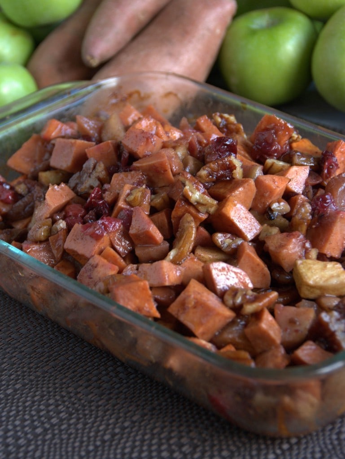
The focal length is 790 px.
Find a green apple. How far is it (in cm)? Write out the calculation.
Position in the image: (268, 54)
Opposite edges: (236, 93), (303, 13)
Span in the image = √((303 - 236)² + (93 - 13)²) = 104 px
Actual span ≈ 7.6 cm
Depth = focal length · actual span / span in the image = 790 · 7.6 / 104 = 57.7 cm
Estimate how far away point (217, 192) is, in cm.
41.2
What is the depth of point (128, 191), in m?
0.41
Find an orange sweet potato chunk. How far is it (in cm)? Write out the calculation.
Position in the image: (200, 310)
Opposite edges: (178, 295), (223, 326)
Span in the image = √((223 - 178)² + (326 - 295)²) = 55 px
Actual span ≈ 2.5 cm
Depth = focal length · actual span / span in the image = 790 · 2.5 / 55 = 35.9 cm
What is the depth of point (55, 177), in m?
0.46
